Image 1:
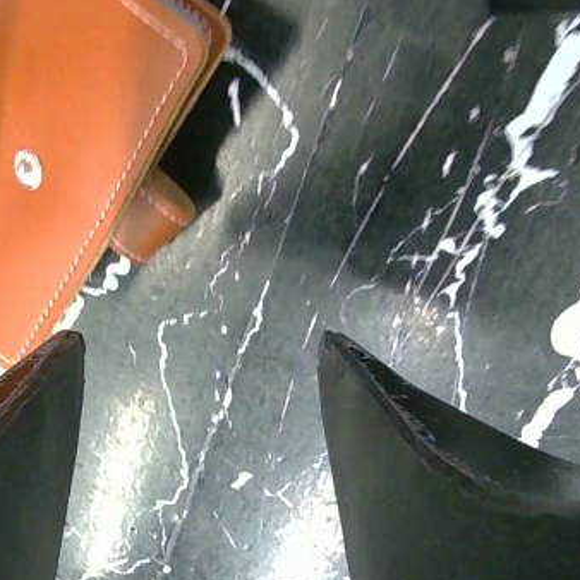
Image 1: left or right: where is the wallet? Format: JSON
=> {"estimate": "left"}
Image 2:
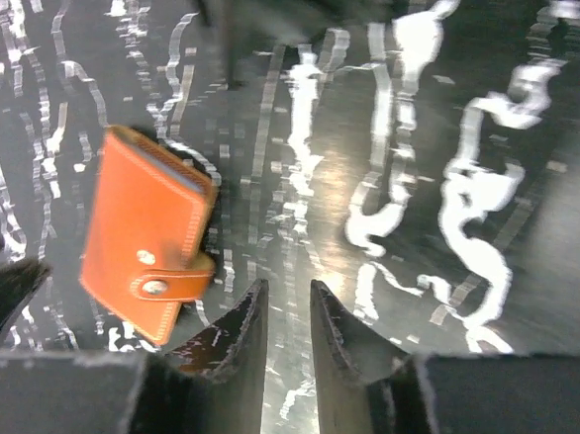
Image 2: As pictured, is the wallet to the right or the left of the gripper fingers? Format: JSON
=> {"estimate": "left"}
